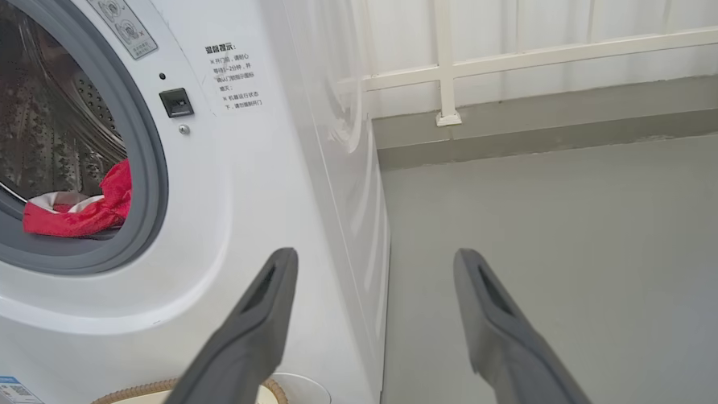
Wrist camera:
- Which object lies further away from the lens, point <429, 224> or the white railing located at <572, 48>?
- the white railing located at <572, 48>
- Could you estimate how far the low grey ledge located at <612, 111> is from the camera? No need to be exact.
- 111 cm
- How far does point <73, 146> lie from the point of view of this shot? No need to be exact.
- 72 cm
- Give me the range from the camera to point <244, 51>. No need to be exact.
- 28 cm
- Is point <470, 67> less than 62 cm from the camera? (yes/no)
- no
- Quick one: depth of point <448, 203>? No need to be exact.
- 99 cm
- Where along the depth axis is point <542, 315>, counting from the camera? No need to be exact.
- 65 cm
